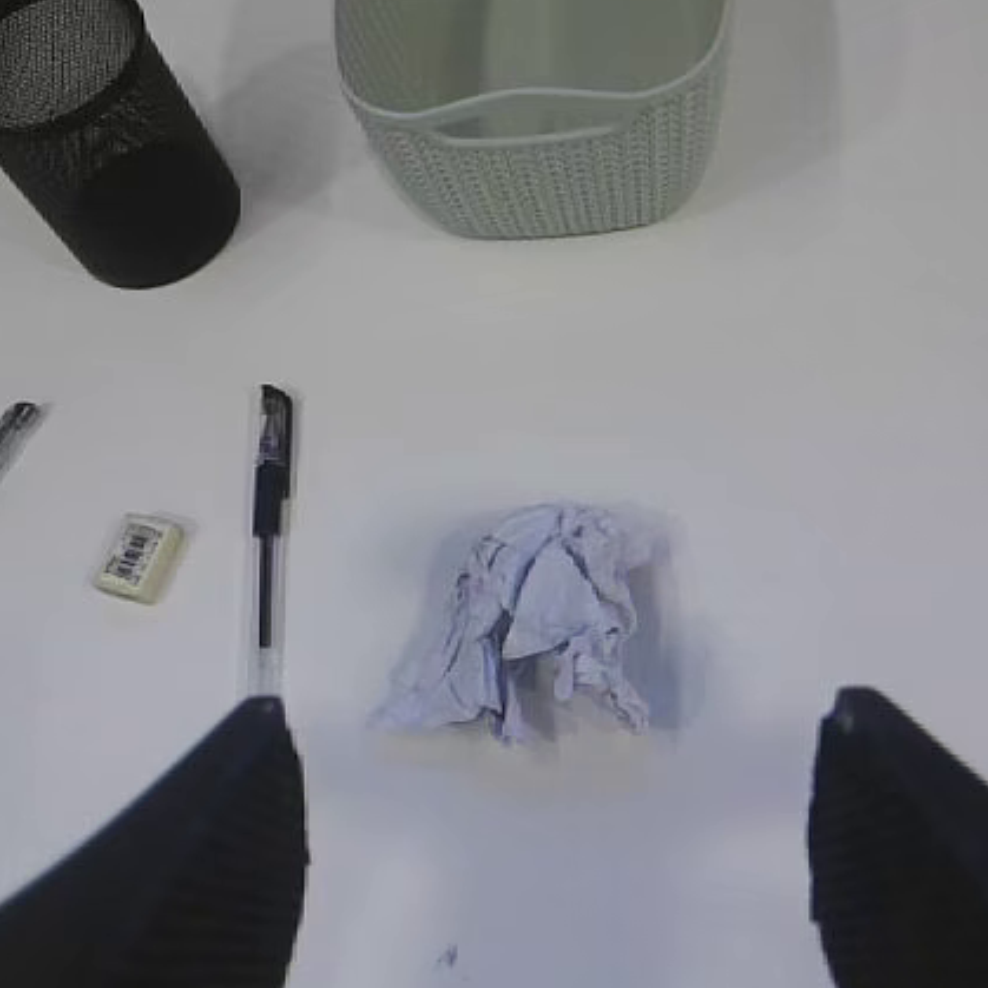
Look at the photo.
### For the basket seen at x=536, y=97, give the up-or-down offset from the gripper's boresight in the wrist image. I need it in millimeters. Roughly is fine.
up 28 millimeters

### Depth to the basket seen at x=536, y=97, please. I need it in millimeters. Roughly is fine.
~403 millimeters

